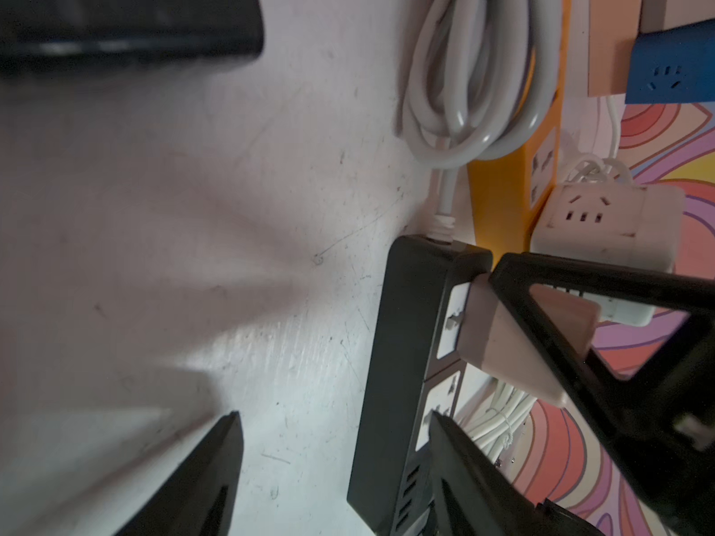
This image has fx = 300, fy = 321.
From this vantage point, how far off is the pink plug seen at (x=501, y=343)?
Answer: around 14 cm
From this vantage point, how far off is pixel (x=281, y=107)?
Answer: around 9 cm
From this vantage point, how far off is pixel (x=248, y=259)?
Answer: around 9 cm
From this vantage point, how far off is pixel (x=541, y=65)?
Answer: around 11 cm
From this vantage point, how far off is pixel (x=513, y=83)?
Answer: around 10 cm
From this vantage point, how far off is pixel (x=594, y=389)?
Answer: around 11 cm
